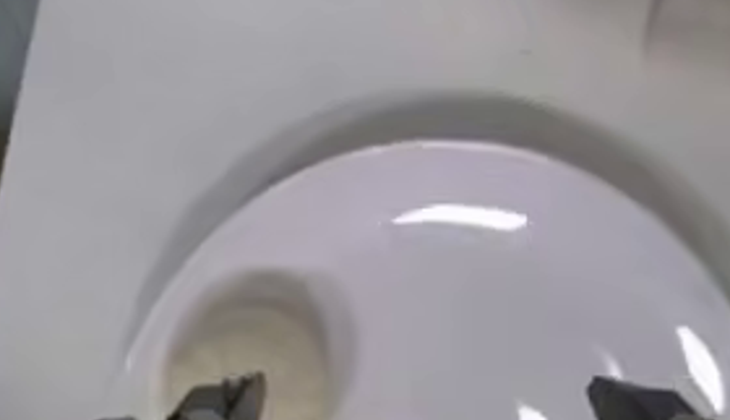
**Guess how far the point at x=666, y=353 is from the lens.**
The z-distance from the camera to the point at x=666, y=353 is 40.6cm.

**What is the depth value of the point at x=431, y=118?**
The camera depth at the point at x=431, y=118 is 42.3cm.

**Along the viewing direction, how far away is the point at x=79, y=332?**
The range from the camera to the point at x=79, y=332 is 43.0cm.

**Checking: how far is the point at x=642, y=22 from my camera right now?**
From the lens, the point at x=642, y=22 is about 41.8cm away.

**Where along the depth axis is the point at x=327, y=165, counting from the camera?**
The point at x=327, y=165 sits 39.7cm from the camera.

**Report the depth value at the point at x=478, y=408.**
The distance between the lens and the point at x=478, y=408 is 41.7cm.

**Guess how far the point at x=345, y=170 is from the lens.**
Along the camera's viewing axis, the point at x=345, y=170 is 39.8cm out.

